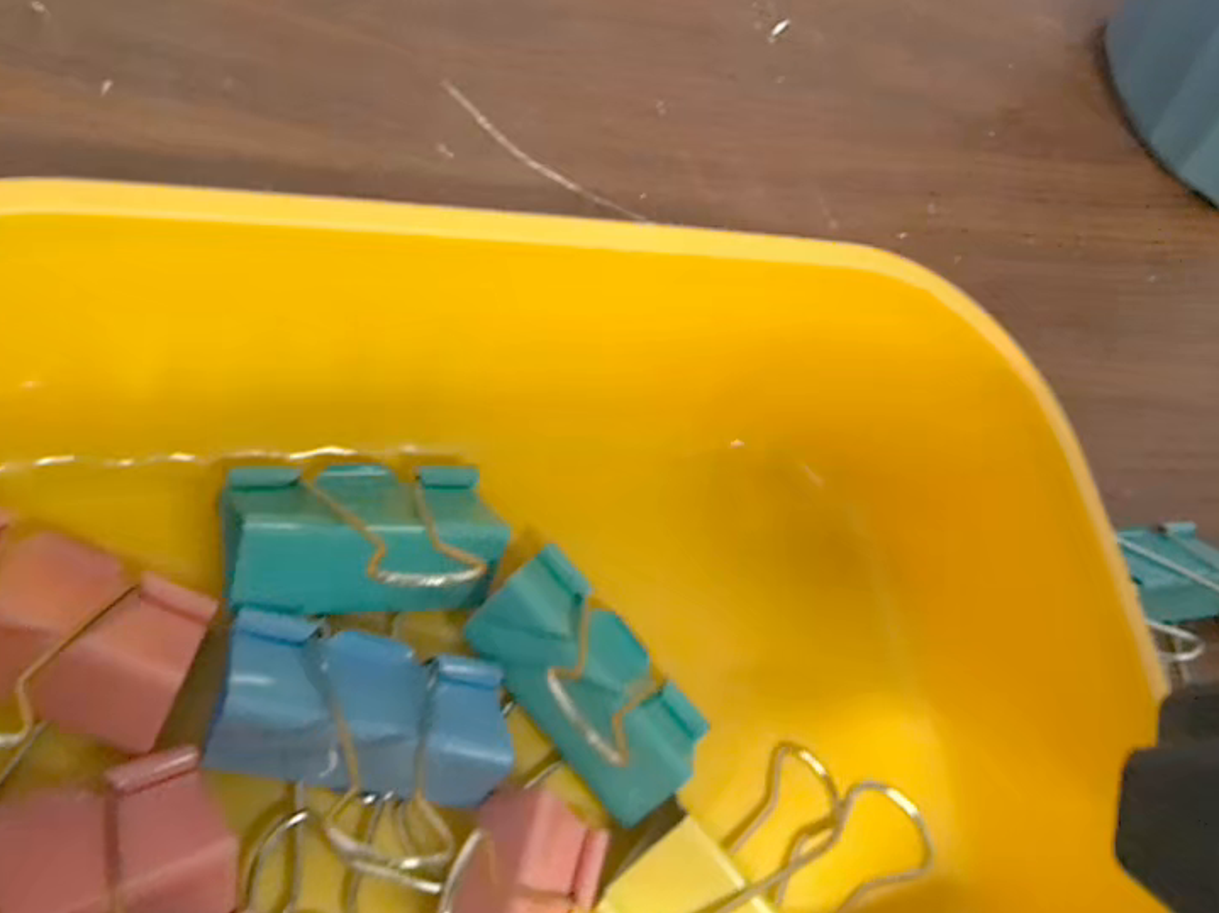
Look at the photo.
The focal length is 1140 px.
If the camera wanted to lean toward the pink clip at pixel <175, 849>, which way would it lean, left or right?
Answer:
Left
Pulling a blind down over this picture from the top, which disappears first: the pink clip at pixel <175, 849> or the teal clip at pixel <345, 537>?
Answer:
The teal clip
